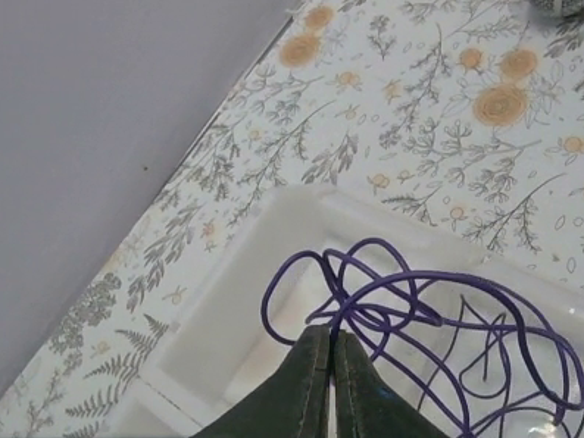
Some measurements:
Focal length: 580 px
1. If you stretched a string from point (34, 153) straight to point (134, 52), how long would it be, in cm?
11.4 centimeters
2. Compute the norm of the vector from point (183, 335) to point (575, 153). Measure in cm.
29.1 centimeters
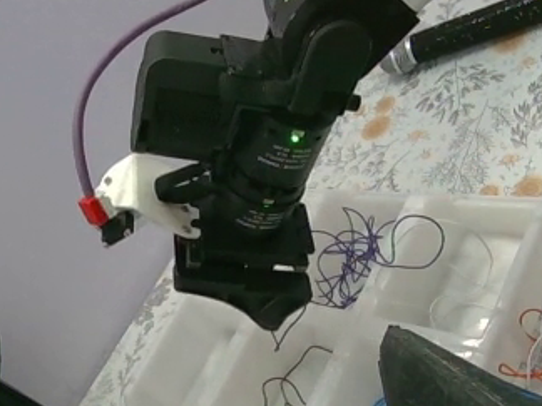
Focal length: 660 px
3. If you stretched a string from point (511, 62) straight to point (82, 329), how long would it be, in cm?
62.9 centimeters
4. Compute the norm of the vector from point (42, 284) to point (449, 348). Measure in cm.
52.5 centimeters
